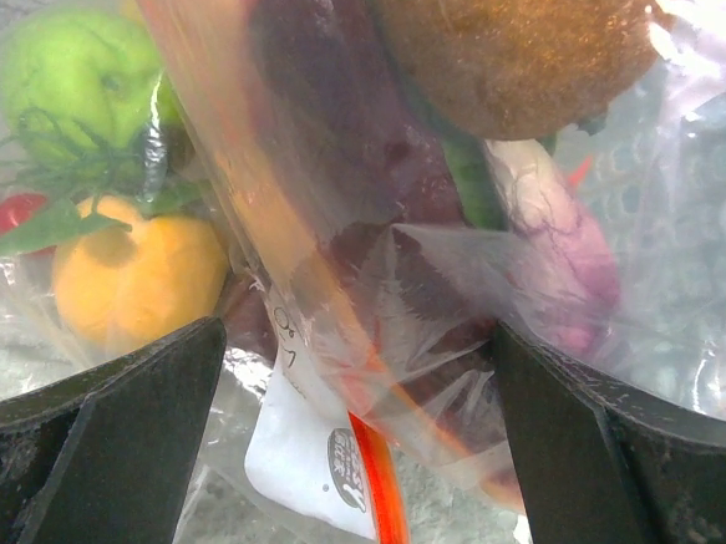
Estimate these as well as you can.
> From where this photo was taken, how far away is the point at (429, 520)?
258 mm.
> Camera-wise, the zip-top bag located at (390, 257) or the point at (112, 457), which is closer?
The point at (112, 457).
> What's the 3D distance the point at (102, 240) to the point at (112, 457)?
104 mm.
